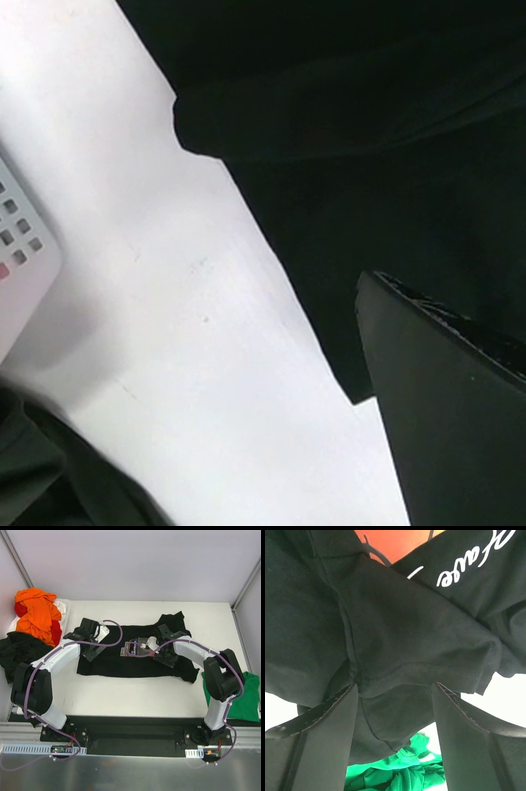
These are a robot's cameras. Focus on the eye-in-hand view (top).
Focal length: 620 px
From the tips of the fingers, how far forward along the approach axis is the black t-shirt at (428,60) in centimetres? Digits only.
Answer:
7
Relative to the gripper, is the black t-shirt at (428,60) on the left?
Answer:
Nope.
